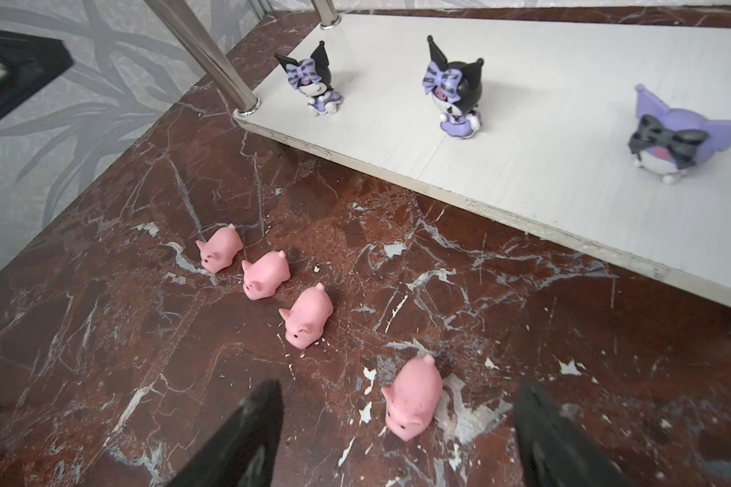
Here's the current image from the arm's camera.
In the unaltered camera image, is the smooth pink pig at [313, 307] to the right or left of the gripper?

Left

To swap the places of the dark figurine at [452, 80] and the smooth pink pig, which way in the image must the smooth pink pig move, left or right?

Right

